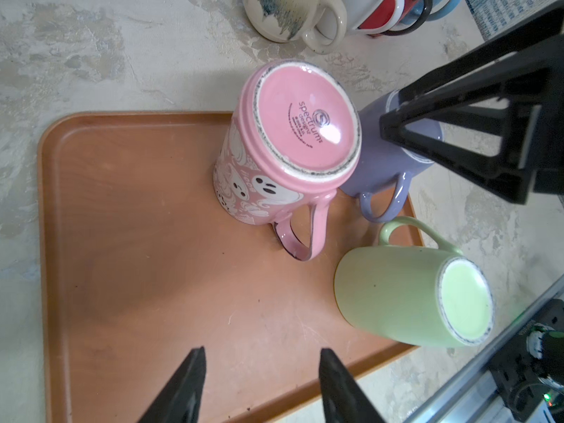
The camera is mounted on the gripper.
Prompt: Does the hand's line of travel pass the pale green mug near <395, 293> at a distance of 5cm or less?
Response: no

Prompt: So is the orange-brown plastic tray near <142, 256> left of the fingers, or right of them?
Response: left

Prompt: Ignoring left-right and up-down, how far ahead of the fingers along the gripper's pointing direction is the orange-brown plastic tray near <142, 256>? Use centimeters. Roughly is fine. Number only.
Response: 10

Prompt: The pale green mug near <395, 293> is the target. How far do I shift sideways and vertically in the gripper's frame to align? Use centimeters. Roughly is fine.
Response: 11 right, then 6 down

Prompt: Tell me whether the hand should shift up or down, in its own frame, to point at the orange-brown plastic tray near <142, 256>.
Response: down

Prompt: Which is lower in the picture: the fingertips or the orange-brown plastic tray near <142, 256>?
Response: the fingertips

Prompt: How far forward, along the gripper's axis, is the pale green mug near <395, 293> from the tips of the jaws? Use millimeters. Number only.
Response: 76

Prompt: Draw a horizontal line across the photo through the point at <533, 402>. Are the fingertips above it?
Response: yes

